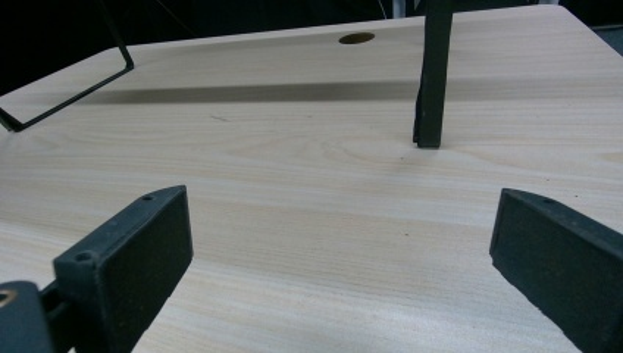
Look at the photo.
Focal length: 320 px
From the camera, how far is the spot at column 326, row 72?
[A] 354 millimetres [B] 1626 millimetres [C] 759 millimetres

[A] 354 millimetres

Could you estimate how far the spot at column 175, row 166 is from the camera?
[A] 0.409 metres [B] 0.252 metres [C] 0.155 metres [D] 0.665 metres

[B] 0.252 metres

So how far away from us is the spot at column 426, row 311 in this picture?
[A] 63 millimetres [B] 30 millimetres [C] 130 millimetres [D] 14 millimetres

[C] 130 millimetres

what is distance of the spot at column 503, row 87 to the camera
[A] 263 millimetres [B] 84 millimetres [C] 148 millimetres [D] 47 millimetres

[A] 263 millimetres

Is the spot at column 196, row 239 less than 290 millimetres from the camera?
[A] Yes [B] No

[A] Yes

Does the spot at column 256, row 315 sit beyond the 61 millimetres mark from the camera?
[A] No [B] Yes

[B] Yes

